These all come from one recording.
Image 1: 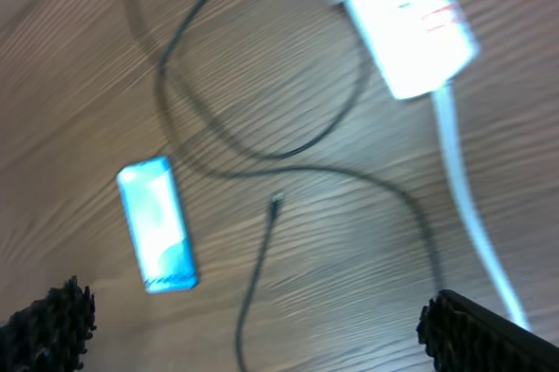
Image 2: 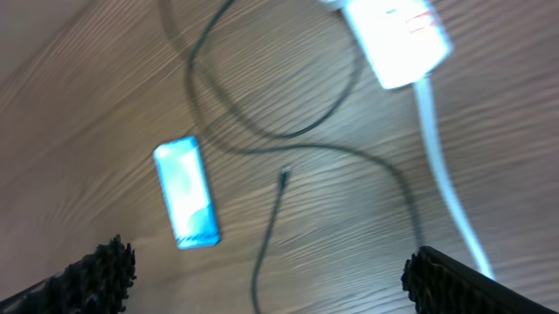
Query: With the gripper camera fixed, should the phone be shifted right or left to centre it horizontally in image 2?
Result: Right
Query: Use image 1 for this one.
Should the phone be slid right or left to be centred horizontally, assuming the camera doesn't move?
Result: Right
